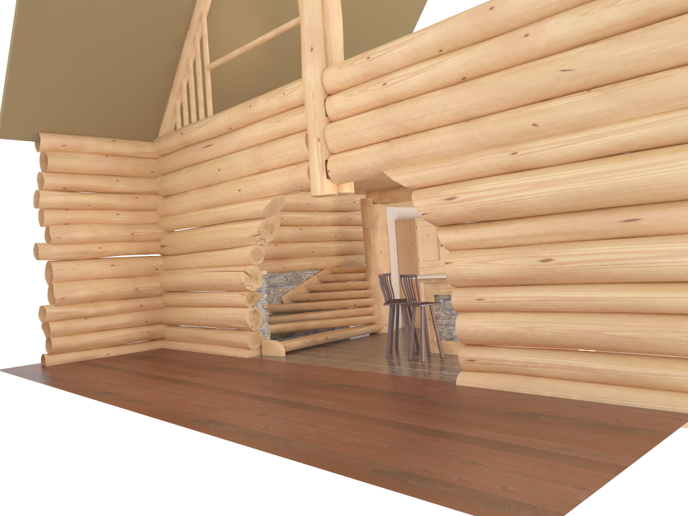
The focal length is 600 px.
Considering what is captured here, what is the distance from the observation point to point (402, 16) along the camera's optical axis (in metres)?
14.7

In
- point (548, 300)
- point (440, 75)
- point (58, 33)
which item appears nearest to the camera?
point (548, 300)

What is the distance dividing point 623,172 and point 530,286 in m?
1.59

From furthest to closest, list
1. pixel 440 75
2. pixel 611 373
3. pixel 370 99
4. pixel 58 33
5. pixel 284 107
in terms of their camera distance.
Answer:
1. pixel 58 33
2. pixel 284 107
3. pixel 370 99
4. pixel 440 75
5. pixel 611 373

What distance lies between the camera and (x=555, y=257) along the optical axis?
6.31 meters

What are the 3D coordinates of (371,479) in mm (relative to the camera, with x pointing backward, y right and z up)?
(-4324, 202, -1607)

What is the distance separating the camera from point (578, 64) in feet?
19.9

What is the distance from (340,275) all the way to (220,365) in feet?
13.3

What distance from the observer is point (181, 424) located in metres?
6.25

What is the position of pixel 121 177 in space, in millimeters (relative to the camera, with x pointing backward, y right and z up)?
(-12203, -4562, 1658)

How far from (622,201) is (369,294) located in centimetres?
739

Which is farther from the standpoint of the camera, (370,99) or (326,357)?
(326,357)

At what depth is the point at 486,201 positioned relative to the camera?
6.83m

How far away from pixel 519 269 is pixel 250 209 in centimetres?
521

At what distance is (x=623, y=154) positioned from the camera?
5.91 meters

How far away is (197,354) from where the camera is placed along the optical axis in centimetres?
1134

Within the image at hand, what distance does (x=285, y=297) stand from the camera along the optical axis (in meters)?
12.8

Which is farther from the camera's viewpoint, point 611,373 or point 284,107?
point 284,107

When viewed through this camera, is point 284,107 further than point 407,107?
Yes

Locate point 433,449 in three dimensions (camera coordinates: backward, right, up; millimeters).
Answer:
(-4900, 738, -1572)

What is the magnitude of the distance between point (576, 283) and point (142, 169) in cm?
931

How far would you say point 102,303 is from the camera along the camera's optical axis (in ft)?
38.9

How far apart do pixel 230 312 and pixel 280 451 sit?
5.92 metres
